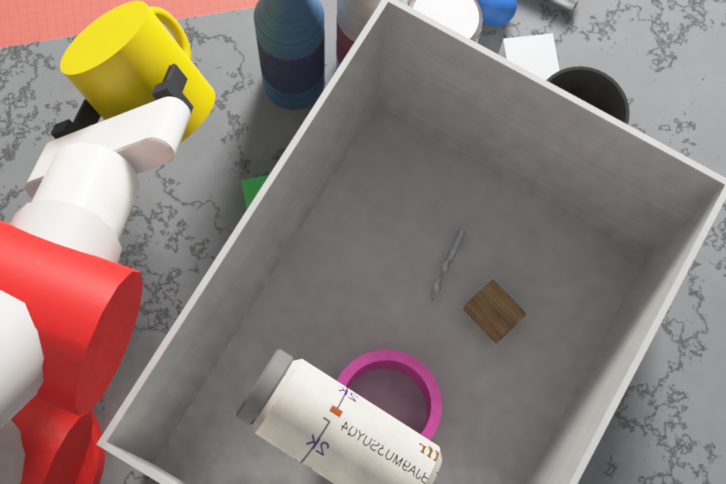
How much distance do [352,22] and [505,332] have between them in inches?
11.89

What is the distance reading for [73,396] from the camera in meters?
0.71

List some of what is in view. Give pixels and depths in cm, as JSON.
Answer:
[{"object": "block", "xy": [494, 311], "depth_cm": 100.3}]

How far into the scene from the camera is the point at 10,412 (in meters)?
0.69

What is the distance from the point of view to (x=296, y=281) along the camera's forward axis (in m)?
1.03

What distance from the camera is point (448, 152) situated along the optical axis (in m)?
1.07

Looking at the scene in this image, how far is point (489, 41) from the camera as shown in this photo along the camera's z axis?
1.10 metres

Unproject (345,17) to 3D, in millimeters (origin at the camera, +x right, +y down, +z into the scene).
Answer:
(-14, -189, 949)

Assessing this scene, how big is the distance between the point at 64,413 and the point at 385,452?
0.26m

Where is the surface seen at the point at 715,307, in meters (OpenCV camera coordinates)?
(0.326, 0.060, 1.040)

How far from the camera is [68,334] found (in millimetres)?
701

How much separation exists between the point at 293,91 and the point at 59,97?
229 mm

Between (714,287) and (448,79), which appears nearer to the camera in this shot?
(448,79)

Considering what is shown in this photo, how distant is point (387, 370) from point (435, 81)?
262 mm

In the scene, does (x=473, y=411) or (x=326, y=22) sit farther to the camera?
(x=326, y=22)

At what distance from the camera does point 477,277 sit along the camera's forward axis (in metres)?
1.04

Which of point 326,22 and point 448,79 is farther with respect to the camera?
point 326,22

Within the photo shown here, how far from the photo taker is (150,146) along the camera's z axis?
2.685ft
